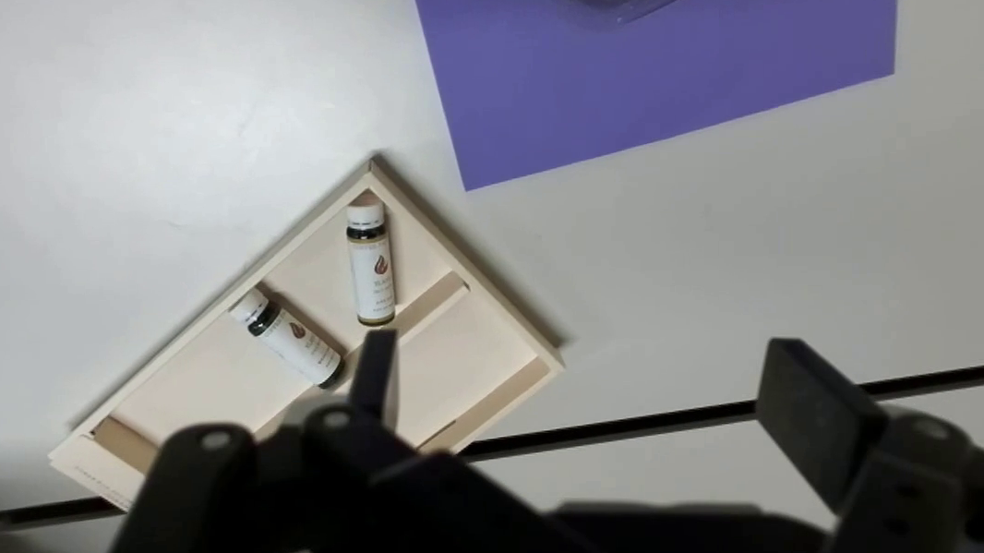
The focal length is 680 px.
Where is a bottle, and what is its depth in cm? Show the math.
Position in the image: (258, 313)
Endpoints: (241, 300), (338, 378)
Size in the image = sqrt((338 - 241)^2 + (378 - 300)^2) = 124 px
True size ≈ 7.7 cm
Depth = focal length * true size / size in the image = 680 * 7.7 / 124 = 42.2 cm
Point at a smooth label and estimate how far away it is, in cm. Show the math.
Position in the image: (287, 336)
Endpoints: (272, 324), (331, 373)
Size in the image = sqrt((331 - 272)^2 + (373 - 324)^2) = 77 px
True size ≈ 4.9 cm
Depth = focal length * true size / size in the image = 680 * 4.9 / 77 = 43.3 cm
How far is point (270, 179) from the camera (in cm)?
39.3
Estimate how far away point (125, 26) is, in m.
0.351
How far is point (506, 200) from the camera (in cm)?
41.2
